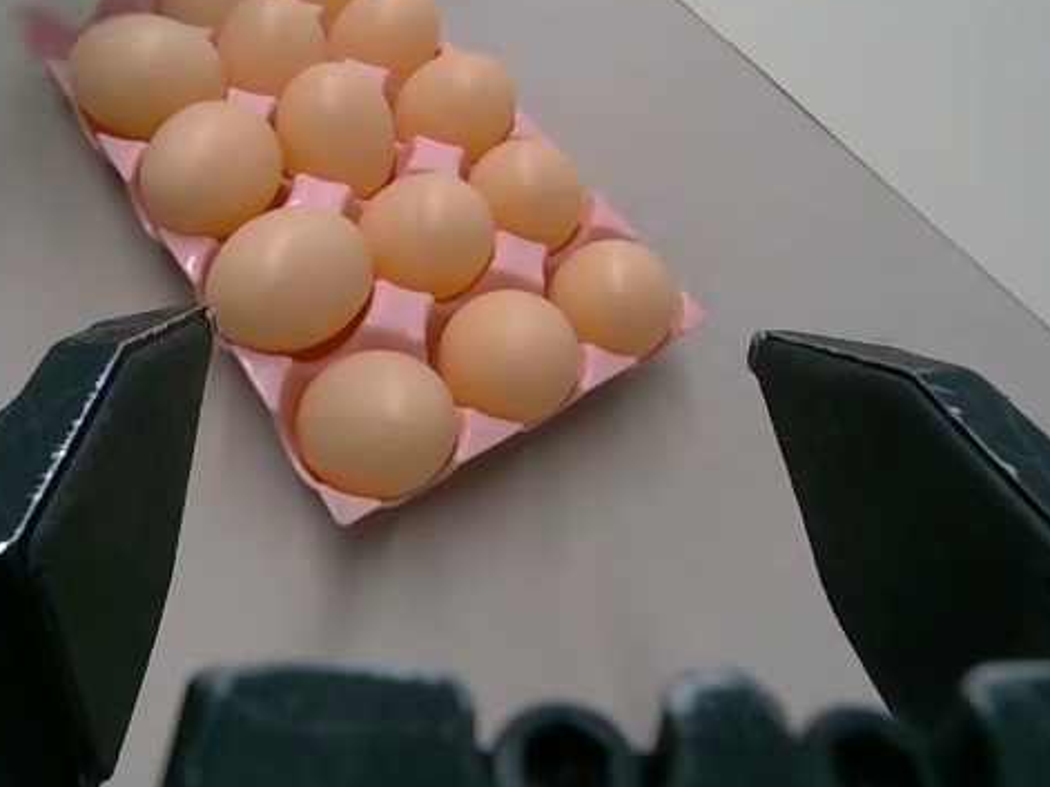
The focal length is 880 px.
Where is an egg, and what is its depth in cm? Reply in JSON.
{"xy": [377, 420], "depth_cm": 22.1}
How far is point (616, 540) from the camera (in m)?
0.25
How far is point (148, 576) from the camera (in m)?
0.08
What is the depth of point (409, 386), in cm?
22.6
